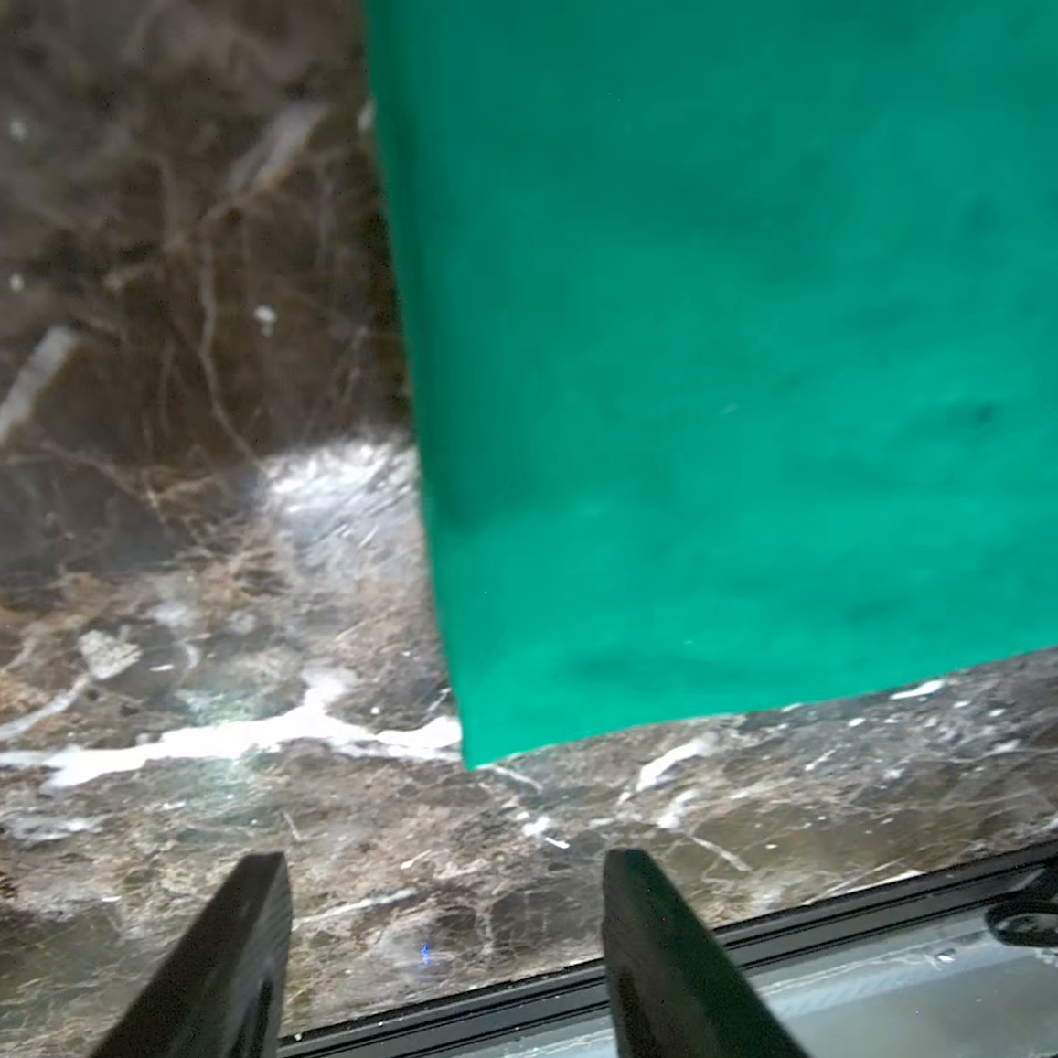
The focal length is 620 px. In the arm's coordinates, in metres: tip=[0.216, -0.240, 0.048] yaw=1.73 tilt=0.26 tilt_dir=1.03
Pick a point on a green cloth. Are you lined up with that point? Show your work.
Green cloth: pixel (866, 272)
Going straight down, the gripper lands at: (404, 679)
Error right in the image ≈ 0.066 m
Error up in the image ≈ 0.075 m
Image right, in the arm's axes = (cos(yaw), sin(yaw)) = (cos(1.73), sin(1.73)) = (-0.159, 0.987)
Image up, in the arm's axes = (-sin(yaw), cos(yaw)) = (-0.987, -0.159)
Move = error right × image right + error up × image up = 0.066 × (-0.159, 0.987) + 0.075 × (-0.987, -0.159) = (-0.085, 0.053) m
New position = tip + move = (0.216, -0.240) + (-0.085, 0.053) = (0.131, -0.187) m
Distance to move = √((-0.085)² + 0.053²) = 0.100 m
Lined up (within 0.02 m)? 0.100 ≥ 0.02, so no
